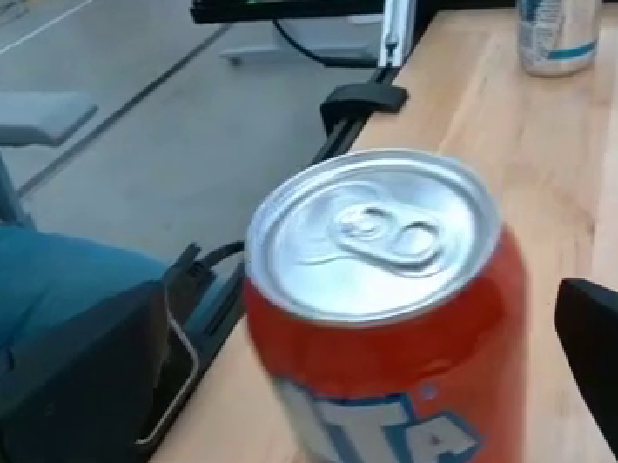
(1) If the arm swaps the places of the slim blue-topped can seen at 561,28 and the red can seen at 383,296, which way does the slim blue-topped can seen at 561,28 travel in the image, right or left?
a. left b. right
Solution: a
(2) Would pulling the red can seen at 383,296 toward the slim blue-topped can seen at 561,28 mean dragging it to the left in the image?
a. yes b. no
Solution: b
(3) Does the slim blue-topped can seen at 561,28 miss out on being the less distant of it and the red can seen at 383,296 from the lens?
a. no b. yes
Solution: b
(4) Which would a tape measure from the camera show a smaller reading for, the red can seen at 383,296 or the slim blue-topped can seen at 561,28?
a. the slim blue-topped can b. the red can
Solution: b
